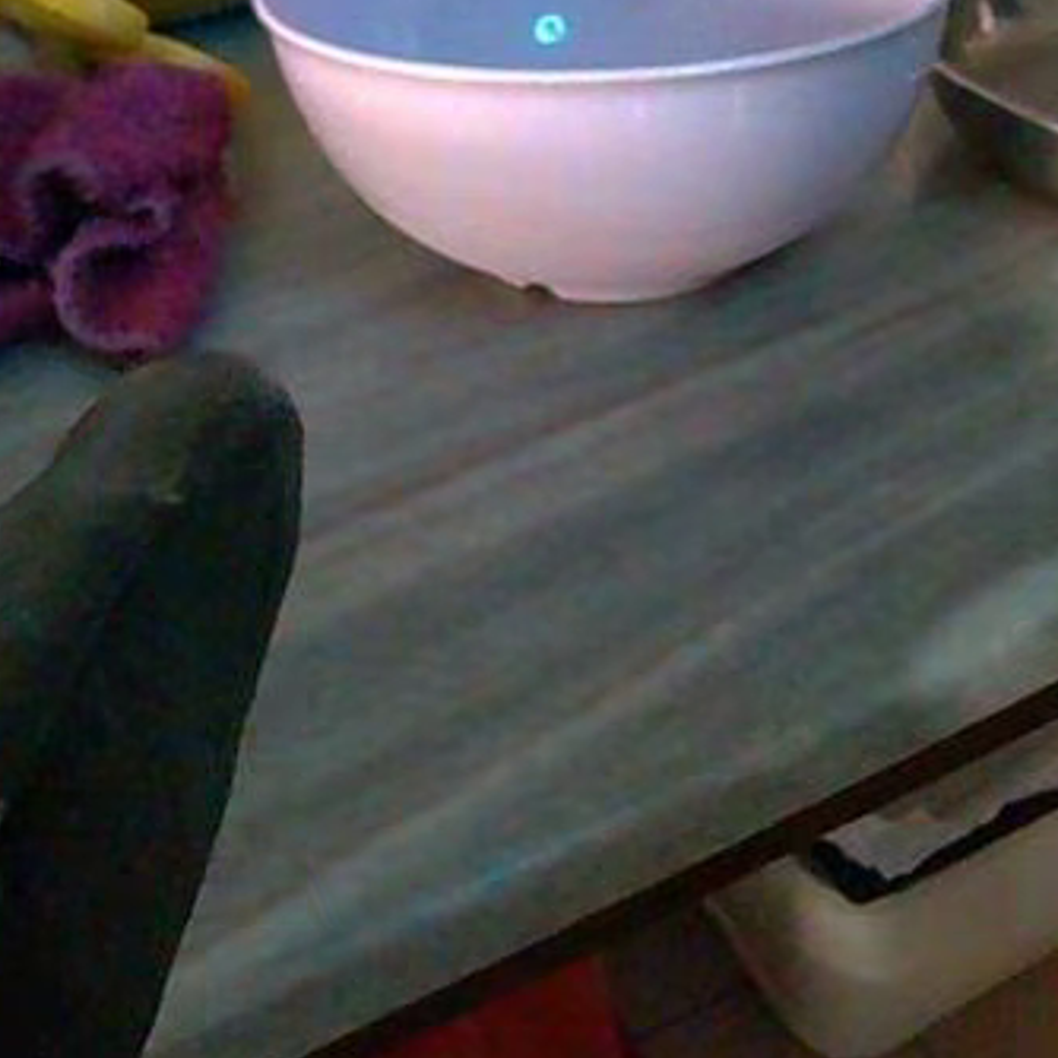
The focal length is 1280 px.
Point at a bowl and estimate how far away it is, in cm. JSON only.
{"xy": [606, 49], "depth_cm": 30.8}
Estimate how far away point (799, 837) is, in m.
0.164
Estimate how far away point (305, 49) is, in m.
0.213
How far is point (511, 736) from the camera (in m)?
0.163
